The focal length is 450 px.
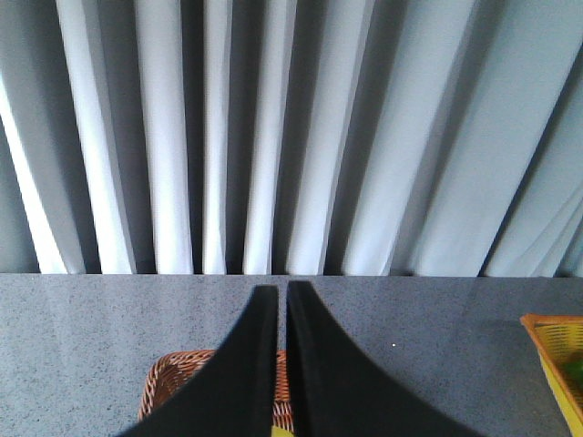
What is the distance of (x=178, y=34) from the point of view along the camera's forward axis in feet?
1.806

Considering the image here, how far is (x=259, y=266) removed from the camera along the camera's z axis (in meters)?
0.779

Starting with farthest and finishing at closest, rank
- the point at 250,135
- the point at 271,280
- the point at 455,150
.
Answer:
the point at 271,280, the point at 455,150, the point at 250,135

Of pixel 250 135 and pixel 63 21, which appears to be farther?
pixel 250 135

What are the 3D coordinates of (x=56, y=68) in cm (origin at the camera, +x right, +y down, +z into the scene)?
(-31.1, -17.2, 59.6)

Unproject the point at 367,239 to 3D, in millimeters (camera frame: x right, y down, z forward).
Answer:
(131, 72, 773)

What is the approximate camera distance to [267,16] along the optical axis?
546 mm

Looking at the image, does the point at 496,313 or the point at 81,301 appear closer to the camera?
the point at 81,301

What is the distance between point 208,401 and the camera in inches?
2.55

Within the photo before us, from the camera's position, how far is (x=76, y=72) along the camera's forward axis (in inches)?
22.04

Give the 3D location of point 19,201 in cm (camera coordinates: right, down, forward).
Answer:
(-42.2, 0.5, 69.8)

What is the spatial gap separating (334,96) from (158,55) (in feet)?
0.767

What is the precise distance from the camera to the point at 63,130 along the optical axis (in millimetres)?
637

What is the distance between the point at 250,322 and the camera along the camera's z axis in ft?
0.293

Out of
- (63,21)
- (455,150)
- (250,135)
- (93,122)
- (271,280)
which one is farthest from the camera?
(271,280)

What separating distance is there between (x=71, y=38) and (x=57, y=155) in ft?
0.601

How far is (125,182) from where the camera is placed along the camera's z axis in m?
0.679

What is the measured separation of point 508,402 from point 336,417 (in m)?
0.662

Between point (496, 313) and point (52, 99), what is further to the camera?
point (496, 313)

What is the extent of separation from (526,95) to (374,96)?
21.1cm

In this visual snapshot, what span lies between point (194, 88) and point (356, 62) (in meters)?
0.223

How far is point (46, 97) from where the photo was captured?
60.0 centimetres

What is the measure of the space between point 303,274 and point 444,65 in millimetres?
419
